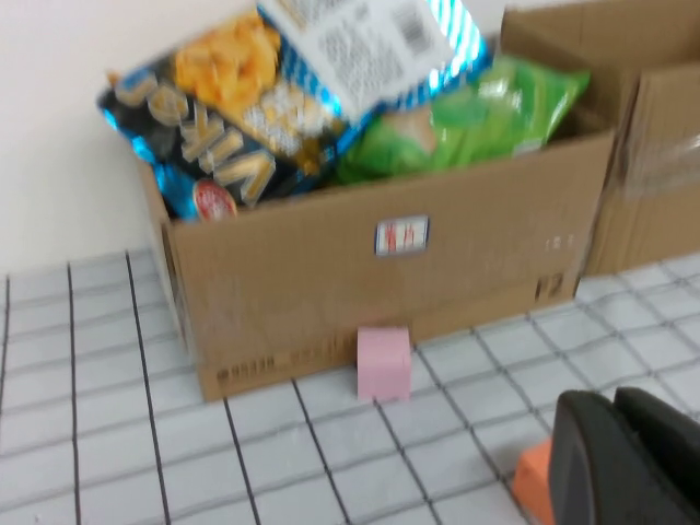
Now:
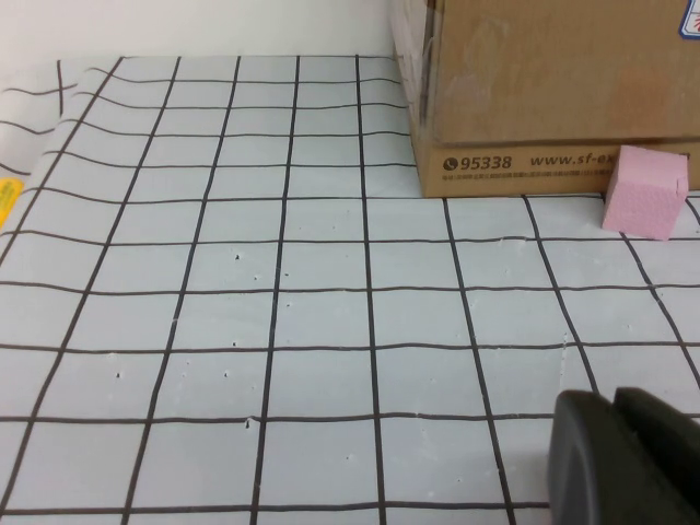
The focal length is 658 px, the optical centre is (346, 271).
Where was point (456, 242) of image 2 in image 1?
[240, 444]
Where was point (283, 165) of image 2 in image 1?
[69, 396]
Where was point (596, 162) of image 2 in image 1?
[342, 343]
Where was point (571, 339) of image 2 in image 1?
[344, 523]
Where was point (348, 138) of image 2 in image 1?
[129, 348]
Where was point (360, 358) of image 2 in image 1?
out of view
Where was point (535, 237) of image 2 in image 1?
[306, 421]
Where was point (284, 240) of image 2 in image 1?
[80, 487]
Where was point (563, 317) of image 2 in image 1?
[337, 502]
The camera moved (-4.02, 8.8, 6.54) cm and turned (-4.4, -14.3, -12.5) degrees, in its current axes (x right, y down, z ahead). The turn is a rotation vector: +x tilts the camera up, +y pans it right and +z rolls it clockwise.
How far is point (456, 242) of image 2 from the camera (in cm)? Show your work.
In image 1: (240, 444)
Lens distortion: small
Corrected for the turn = (240, 444) rotated by (4.4, 14.3, 12.5) degrees = (376, 380)
Parallax in y = 380 − 242 = 138 px
Pixels from centre = 380 − 271 = 109 px
Depth = (focal length × move down − pixels from centre × move ahead) / parallax = (658 × 8.8 − 109 × 6.54) / 138 = (5790.4 − 712.86) / 138 = 5077.54 / 138 = 36.8 cm
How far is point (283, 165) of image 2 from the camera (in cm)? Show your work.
In image 1: (69, 396)
Lens distortion: small
Corrected for the turn = (69, 396) rotated by (4.4, 14.3, 12.5) degrees = (235, 297)
Parallax in y = 297 − 165 = 132 px
Pixels from centre = 297 − 271 = 26 px
Depth = (focal length × move down − pixels from centre × move ahead) / parallax = (658 × 8.8 − 26 × 6.54) / 132 = (5790.4 − 170.04) / 132 = 5620.36 / 132 = 42.6 cm
